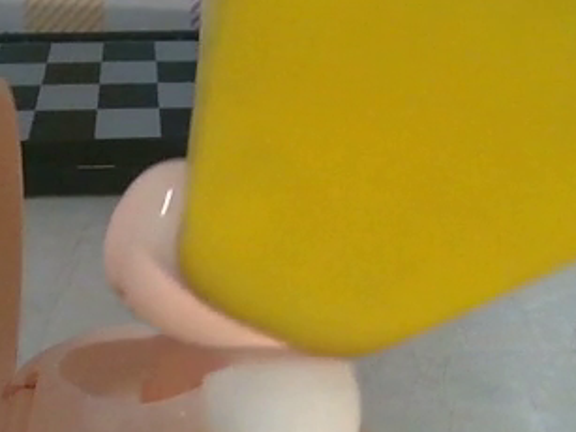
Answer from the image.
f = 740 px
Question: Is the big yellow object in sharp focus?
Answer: No, it looks soft and blurry.

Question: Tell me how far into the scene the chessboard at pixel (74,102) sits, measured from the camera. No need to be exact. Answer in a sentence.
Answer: It's about 18 inches away.

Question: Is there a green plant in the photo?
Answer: No, there is no green plant in view.

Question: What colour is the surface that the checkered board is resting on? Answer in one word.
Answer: Grey

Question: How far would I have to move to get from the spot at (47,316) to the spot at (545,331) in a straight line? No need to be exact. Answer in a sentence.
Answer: It's about 10 inches.

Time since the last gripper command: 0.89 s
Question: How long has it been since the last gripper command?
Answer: 0.89 s

